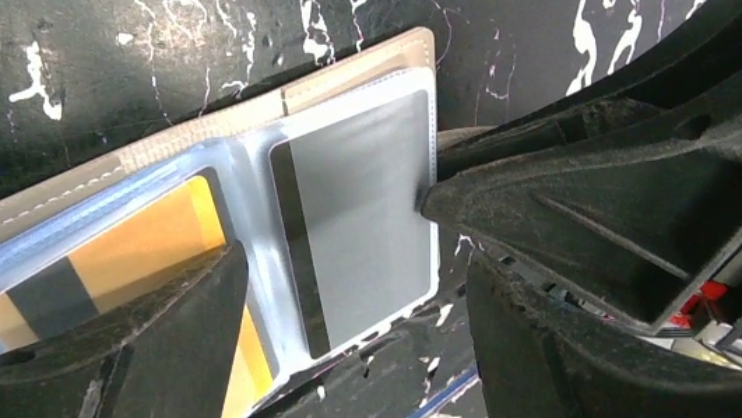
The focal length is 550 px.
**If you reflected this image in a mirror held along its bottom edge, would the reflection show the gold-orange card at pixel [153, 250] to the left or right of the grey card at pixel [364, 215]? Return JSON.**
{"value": "left"}

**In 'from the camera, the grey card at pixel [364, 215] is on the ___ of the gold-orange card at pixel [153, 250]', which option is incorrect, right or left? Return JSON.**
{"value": "left"}

